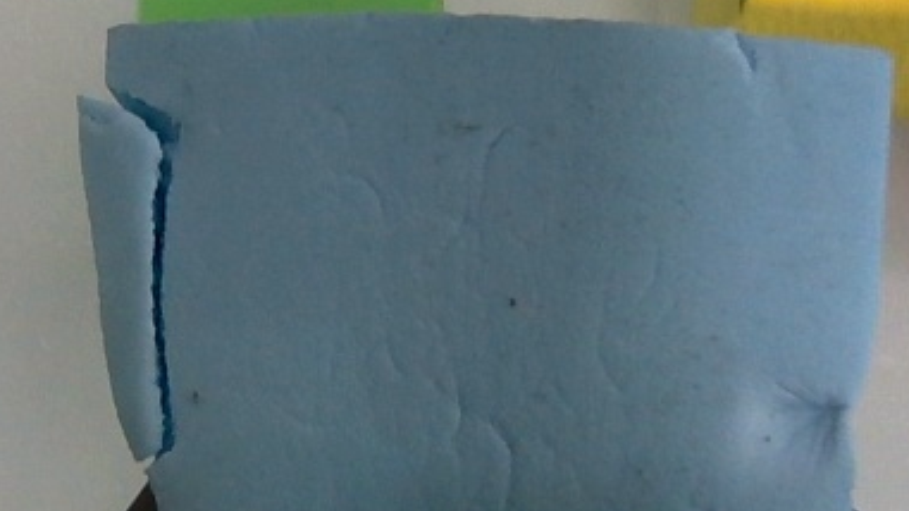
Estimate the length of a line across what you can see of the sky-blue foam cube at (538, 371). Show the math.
Physical span ~ 5.6 cm
Edges: (108, 371), (864, 371)
Span in the image = 864 - 108 = 756 px
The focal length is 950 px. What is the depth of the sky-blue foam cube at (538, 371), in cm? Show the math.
Depth = focal length * physical span / span in the image = 950 * 5.6 / 756 = 7.0 cm
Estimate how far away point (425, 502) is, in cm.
6.7
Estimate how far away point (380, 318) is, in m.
0.07
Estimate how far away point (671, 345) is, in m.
0.07
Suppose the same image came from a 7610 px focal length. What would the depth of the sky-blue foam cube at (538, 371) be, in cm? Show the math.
Depth = focal length * physical span / span in the image = 7610 * 5.6 / 756 = 56.4 cm
